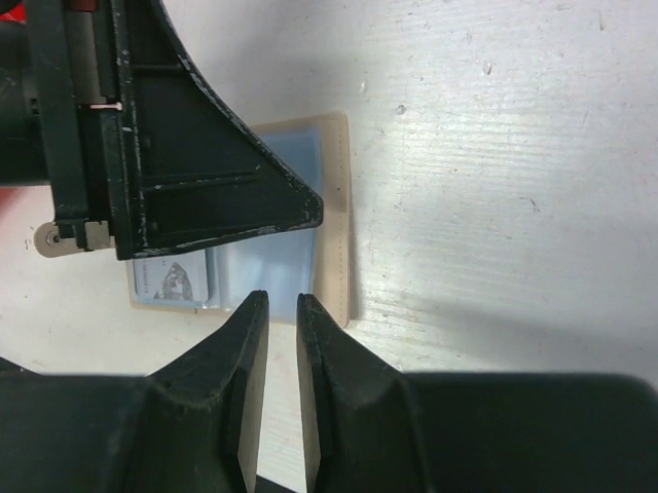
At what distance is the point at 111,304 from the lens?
300 mm

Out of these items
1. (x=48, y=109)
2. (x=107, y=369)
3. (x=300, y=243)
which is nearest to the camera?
(x=48, y=109)

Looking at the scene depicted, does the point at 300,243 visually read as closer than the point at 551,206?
No

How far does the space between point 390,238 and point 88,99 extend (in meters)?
0.136

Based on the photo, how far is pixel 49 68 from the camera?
0.120 metres

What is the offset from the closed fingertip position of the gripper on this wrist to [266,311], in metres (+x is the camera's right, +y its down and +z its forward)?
(-0.003, 0.003, -0.008)

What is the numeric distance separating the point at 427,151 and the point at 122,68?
0.417 ft

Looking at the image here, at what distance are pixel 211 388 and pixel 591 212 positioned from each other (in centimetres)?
16.3

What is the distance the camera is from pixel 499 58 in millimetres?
184

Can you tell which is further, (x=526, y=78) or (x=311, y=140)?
(x=311, y=140)

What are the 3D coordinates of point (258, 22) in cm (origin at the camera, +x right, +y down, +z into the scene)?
(-3.7, -11.7, 22.9)

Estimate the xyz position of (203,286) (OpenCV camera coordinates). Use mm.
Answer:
(-72, 23, 250)

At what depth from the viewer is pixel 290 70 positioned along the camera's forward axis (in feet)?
0.736

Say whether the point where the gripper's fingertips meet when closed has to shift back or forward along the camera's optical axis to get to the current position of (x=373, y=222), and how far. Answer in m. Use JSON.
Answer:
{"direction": "forward", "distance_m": 0.065}

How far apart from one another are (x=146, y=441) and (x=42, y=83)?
12.6 centimetres

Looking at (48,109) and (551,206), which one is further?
(551,206)

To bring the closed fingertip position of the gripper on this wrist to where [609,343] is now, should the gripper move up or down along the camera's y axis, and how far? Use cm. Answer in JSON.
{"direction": "down", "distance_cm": 1.9}

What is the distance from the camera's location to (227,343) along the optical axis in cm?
9.5

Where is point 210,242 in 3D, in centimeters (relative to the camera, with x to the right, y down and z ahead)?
(-4.5, -0.1, 16.4)

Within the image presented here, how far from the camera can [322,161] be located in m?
0.221

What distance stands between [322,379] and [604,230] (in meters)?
0.145

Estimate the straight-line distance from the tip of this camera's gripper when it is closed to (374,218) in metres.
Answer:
0.081

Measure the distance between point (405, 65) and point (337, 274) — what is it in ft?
0.333

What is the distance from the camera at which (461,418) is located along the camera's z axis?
0.107ft

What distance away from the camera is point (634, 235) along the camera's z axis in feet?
0.563

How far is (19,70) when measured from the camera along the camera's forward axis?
0.417 feet

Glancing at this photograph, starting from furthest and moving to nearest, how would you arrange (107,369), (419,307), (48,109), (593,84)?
(107,369)
(419,307)
(593,84)
(48,109)
